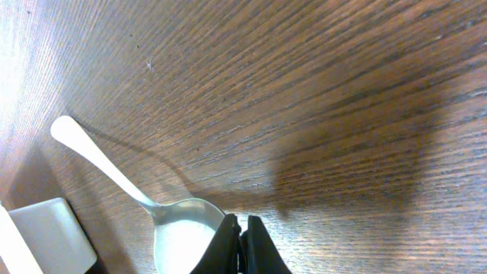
From the tips of the fingers, how far is it to the spoon?
A. 5.3 centimeters B. 1.4 centimeters C. 10.1 centimeters D. 2.7 centimeters
A
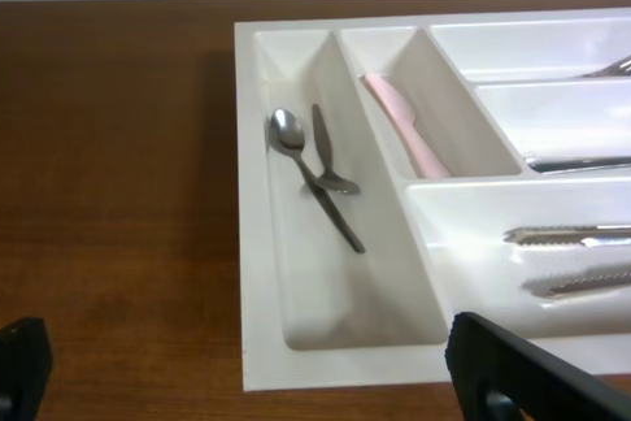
From the tips of the fingers, how far is it to the metal spoon at (286, 137)?
A. 25.5 centimeters B. 11.6 centimeters
A
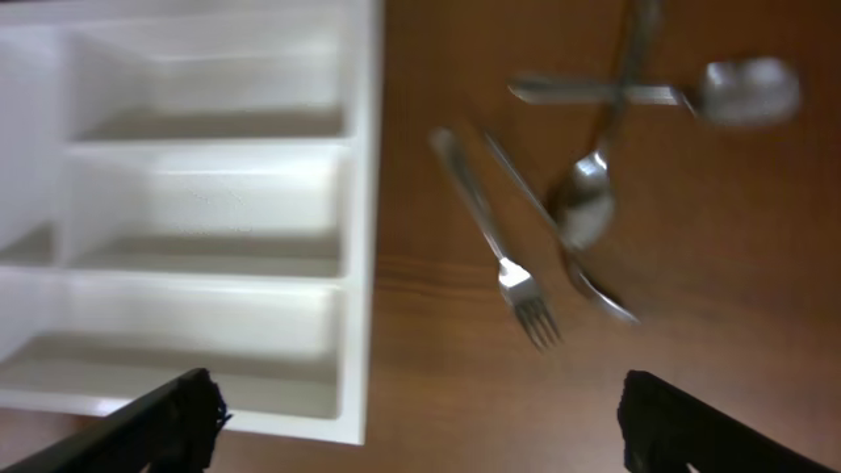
From the tips of the fingers, how far is it to the thin metal handle at (442, 138)?
A. 27.0 centimeters B. 18.6 centimeters C. 12.8 centimeters
A
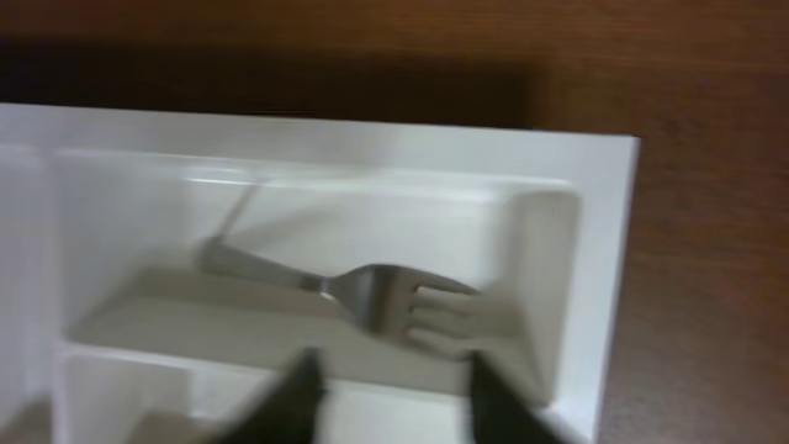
From the tips of the fingers, how far is it to the fork?
A. 7.5 centimeters B. 12.5 centimeters
B
